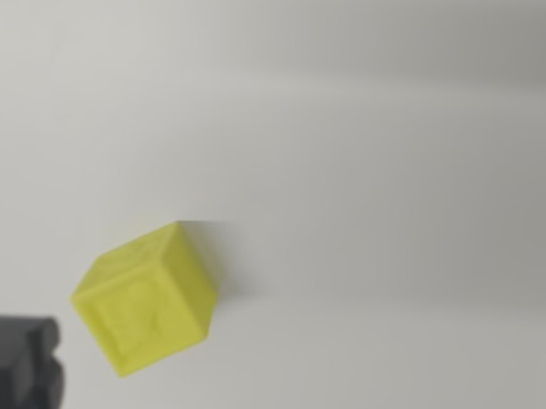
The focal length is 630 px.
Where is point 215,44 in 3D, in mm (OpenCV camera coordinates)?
(-32, -89, 354)

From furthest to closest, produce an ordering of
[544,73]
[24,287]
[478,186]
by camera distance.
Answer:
[24,287] > [478,186] > [544,73]

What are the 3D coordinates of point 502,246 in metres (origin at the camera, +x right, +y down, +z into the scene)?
(0.142, 0.026, 0.387)

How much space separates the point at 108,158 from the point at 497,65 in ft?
0.757

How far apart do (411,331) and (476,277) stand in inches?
2.14

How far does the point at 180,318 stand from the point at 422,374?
0.553ft

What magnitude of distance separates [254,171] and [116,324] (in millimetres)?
114

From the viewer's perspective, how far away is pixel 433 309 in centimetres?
40.2

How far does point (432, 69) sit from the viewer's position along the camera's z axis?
0.354m

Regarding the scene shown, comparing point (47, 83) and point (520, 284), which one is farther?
point (520, 284)

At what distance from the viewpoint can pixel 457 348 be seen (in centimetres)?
41.0

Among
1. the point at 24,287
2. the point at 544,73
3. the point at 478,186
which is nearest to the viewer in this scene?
the point at 544,73

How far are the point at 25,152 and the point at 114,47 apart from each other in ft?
0.268

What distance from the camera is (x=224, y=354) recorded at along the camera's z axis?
41.7 cm

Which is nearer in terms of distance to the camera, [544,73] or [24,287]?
[544,73]

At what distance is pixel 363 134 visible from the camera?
36.7 cm

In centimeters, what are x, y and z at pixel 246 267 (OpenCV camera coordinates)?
(-1.6, 3.9, 39.7)

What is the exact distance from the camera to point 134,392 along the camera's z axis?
0.427 meters

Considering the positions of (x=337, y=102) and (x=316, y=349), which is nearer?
(x=337, y=102)

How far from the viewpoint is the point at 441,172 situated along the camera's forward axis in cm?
37.3

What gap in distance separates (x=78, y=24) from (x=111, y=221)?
0.115 meters

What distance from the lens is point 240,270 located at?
1.304ft

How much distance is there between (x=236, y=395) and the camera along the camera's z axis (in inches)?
16.79
